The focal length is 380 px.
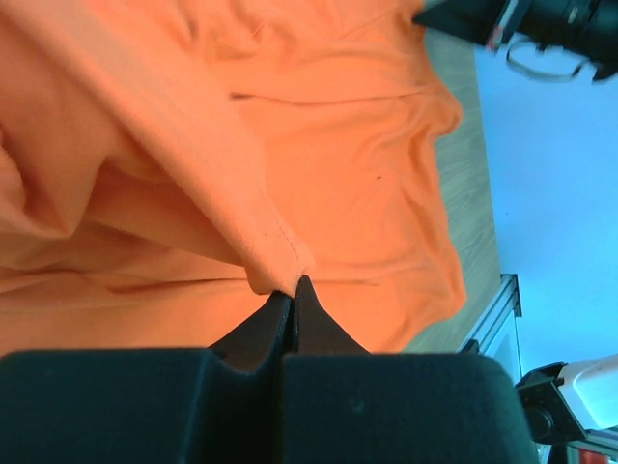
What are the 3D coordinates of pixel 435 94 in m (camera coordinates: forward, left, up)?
(0.426, -0.139, 0.162)

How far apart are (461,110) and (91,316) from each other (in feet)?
1.433

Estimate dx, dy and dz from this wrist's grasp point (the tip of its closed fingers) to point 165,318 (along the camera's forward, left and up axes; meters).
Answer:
(0.070, 0.080, -0.031)

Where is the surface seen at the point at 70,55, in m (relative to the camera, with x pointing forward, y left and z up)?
(0.130, 0.084, 0.063)

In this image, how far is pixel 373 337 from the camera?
1.230ft

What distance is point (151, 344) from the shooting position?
212mm

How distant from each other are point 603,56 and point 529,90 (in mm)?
263

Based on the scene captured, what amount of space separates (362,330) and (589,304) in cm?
55.2

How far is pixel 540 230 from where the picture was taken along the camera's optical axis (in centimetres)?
67.6

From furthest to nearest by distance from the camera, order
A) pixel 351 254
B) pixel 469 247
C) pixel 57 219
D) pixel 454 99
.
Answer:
pixel 469 247, pixel 454 99, pixel 351 254, pixel 57 219

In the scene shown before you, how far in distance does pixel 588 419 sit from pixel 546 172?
1.318 feet

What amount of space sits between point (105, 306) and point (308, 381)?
0.196 meters

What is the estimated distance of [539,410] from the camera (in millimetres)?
411

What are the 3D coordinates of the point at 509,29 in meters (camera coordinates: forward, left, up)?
(0.362, -0.191, 0.201)

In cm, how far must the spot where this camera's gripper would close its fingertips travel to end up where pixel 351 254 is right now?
19.6

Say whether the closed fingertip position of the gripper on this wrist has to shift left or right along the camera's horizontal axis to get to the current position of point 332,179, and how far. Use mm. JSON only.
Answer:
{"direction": "right", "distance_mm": 24}

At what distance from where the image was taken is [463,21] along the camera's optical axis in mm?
388

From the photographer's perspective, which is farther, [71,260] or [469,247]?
[469,247]

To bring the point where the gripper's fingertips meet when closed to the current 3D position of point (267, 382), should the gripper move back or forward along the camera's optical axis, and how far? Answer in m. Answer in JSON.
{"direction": "back", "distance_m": 0.107}

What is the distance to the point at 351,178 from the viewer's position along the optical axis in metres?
0.347

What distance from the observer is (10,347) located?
166 millimetres

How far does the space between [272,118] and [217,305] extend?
139mm

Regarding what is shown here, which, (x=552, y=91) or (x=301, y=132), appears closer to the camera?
(x=301, y=132)

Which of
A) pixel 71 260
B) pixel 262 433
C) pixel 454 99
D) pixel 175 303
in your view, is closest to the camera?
pixel 262 433

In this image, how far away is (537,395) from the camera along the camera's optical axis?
41.3cm

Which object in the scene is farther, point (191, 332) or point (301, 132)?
point (301, 132)

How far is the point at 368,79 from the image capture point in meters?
0.354
